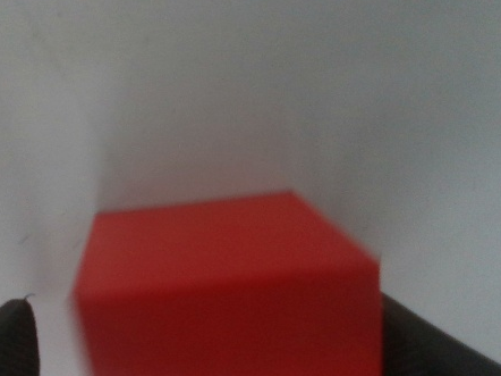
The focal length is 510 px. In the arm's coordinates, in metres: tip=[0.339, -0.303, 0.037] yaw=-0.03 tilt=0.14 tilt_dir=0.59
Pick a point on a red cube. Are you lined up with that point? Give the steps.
Red cube: pixel (228, 298)
Where the gripper would land: (193, 335)
Offset right in the image ≈ 0.004 m
Offset up in the image ≈ 0.019 m
Image right, in the arm's axes = (cos(yaw), sin(yaw)) = (cos(-0.03), sin(-0.03)) = (1.000, -0.030)
Image up, in the arm's axes = (-sin(yaw), cos(yaw)) = (0.030, 1.000)
Move = offset right × image right + offset up × image up = 0.004 × (1.000, -0.030) + 0.019 × (0.030, 1.000) = (0.005, 0.019) m
New position = tip + move = (0.339, -0.303) + (0.005, 0.019) = (0.344, -0.284) m
Distance to move = √(0.005² + 0.019²) = 0.01965 m
Lined up (within 0.02 m)? 0.01965 < 0.02, so yes
